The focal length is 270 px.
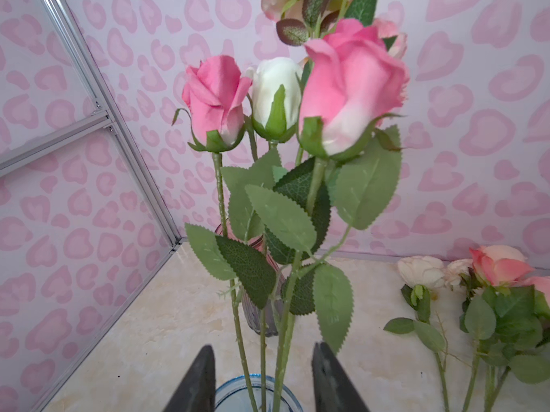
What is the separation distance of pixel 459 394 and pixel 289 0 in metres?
0.496

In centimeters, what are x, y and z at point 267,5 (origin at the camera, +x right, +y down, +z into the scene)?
(-0.6, -13.5, 19.4)

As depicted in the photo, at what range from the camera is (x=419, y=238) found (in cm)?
58.8

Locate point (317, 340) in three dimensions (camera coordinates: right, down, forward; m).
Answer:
(0.076, 0.226, 0.495)

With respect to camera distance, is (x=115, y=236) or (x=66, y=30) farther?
(x=115, y=236)

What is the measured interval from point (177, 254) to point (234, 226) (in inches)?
25.83

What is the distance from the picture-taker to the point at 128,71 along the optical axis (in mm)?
618

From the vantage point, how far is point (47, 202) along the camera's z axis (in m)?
0.580

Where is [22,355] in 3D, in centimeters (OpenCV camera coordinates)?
(-53.1, 29.5, 54.6)

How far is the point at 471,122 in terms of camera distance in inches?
17.60

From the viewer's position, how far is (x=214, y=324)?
573 millimetres

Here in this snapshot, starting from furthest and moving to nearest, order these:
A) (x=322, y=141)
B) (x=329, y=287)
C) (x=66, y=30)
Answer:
(x=66, y=30)
(x=329, y=287)
(x=322, y=141)

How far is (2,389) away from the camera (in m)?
0.517

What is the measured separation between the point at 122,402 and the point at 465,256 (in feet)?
2.333

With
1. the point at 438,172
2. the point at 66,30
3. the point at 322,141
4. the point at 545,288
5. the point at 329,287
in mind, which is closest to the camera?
the point at 322,141

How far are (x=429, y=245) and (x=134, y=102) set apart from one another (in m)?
0.751

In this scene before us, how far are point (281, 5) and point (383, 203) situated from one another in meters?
0.151

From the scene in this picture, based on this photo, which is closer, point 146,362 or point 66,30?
point 146,362

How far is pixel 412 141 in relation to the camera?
49.3 cm

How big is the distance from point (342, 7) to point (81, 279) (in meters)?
0.762

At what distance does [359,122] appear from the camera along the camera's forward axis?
12.6cm

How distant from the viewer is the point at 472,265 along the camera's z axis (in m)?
0.458
